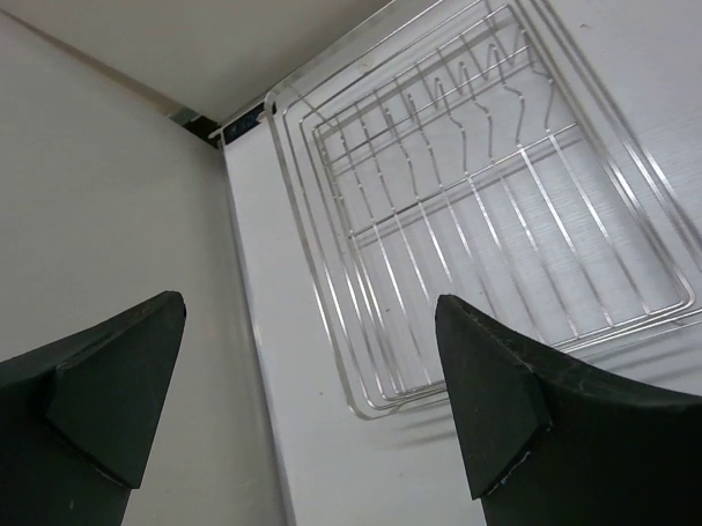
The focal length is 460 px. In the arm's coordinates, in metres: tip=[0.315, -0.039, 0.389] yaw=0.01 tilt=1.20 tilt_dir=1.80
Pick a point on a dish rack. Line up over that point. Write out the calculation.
Dish rack: pixel (483, 201)
Going straight down, the gripper lands at: (504, 351)
Offset right in the picture ≈ -0.004 m
Offset up in the picture ≈ 0.163 m
Picture right, in the arm's axes = (cos(yaw), sin(yaw)) = (cos(0.01), sin(0.01)) = (1.000, 0.010)
Picture up, in the arm's axes = (-sin(yaw), cos(yaw)) = (-0.010, 1.000)
Move = offset right * picture right + offset up * picture up = -0.004 * (1.000, 0.010) + 0.163 * (-0.010, 1.000) = (-0.006, 0.163) m
New position = tip + move = (0.315, -0.039) + (-0.006, 0.163) = (0.309, 0.124) m
Length of the move = sqrt((-0.006)^2 + 0.163^2) = 0.163 m
Lined up before the move (within 0.02 m)? 0.163 >= 0.02, so no
